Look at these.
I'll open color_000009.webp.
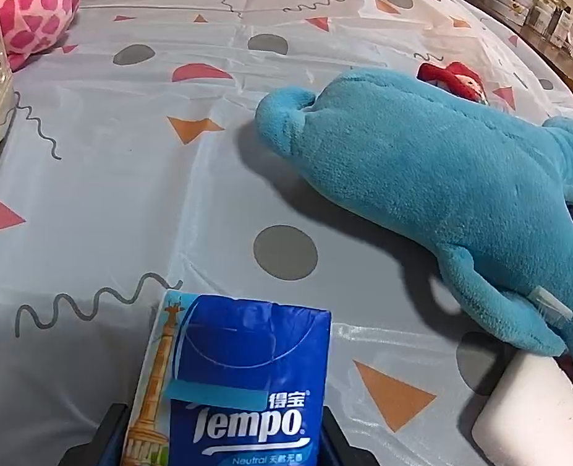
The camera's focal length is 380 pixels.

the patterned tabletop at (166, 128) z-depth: 0.192 meters
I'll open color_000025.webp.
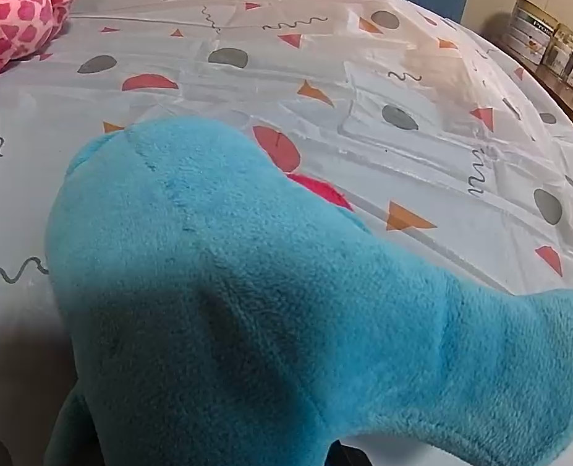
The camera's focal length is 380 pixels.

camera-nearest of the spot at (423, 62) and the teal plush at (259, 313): the teal plush at (259, 313)
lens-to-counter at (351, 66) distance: 0.300 meters
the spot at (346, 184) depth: 0.203 meters
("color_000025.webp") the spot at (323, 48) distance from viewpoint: 0.313 meters
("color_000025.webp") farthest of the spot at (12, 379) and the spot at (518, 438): the spot at (12, 379)
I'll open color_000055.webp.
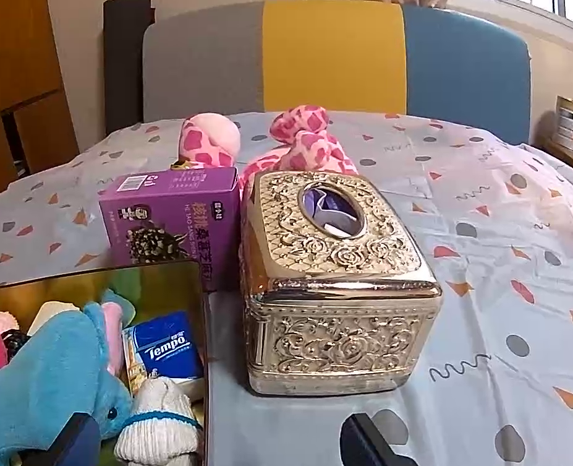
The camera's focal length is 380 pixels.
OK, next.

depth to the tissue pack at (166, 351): 0.244 meters
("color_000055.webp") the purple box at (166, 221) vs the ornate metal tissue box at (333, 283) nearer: the ornate metal tissue box
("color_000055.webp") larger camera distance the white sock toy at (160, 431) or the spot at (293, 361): the spot at (293, 361)
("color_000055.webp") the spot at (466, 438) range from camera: 0.219 meters
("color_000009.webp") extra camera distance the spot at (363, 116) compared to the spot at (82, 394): 0.046 meters
